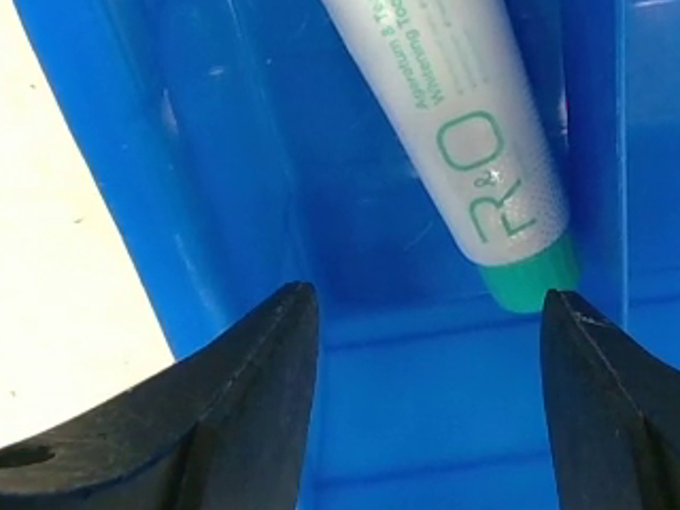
Work out how far pixel (28, 96) is from the camera's viewpoint. Give it in centimetres. A rough figure will do.
Answer:
I'd say 23 cm.
If I'm looking through this camera, how far away is pixel (336, 11), in centimetres? A rough figure will do.
Answer:
Looks like 19 cm.
depth of pixel (311, 47) relative to pixel (576, 438), how much more
Give it in centimetres. A rough figure will do.
Answer:
Around 10 cm deeper.
Which is closer: pixel (504, 22), pixel (324, 360)?
Answer:
Pixel (504, 22) is closest.
What distance is pixel (77, 60) from the camera at, in centimetres? A rough figure will do.
Answer:
The camera is 13 cm from pixel (77, 60).
